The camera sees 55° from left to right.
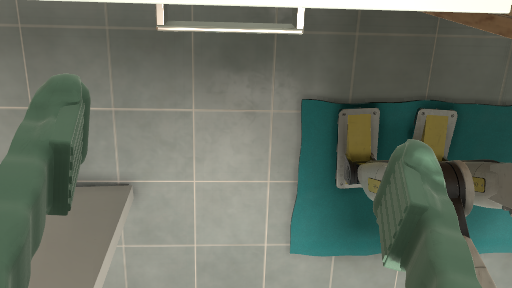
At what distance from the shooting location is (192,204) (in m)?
1.342

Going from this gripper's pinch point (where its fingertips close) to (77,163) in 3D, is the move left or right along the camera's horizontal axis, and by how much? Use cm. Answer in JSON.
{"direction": "left", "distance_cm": 5.0}

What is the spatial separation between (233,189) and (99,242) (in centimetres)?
40.6

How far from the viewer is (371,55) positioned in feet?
4.017

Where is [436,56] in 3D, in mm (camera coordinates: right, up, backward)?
(454, 220, -1236)

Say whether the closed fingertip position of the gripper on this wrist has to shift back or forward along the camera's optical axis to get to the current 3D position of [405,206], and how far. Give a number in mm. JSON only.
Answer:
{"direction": "back", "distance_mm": 32}

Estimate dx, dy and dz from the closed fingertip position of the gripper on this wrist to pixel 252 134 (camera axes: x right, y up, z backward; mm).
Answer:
(-4, 27, -1103)

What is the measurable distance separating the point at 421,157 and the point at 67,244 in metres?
1.005

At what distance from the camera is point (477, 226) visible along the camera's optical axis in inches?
56.05

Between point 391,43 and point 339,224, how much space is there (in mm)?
517

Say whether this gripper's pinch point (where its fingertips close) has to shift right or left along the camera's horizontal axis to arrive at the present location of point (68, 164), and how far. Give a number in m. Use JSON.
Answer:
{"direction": "left", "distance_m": 0.046}

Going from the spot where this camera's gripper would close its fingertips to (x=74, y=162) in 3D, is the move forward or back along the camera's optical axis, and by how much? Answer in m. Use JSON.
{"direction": "back", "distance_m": 0.032}

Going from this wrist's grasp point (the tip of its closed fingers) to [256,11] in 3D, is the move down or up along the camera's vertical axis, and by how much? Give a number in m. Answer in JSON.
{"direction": "up", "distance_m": 0.317}

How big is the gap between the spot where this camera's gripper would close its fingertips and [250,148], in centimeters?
111.7

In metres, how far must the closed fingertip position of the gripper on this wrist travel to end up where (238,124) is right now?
1.092

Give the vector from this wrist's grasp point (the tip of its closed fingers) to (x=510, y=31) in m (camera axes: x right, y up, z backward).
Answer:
(0.240, 0.105, -0.275)

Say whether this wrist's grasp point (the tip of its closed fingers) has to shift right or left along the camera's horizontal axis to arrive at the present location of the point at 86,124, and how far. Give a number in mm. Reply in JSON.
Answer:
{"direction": "left", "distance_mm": 51}

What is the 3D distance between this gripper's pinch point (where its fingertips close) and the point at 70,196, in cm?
6.1

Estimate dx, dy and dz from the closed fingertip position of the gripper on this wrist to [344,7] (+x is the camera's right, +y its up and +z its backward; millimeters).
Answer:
(73, 106, -198)

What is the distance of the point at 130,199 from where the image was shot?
1.270 metres
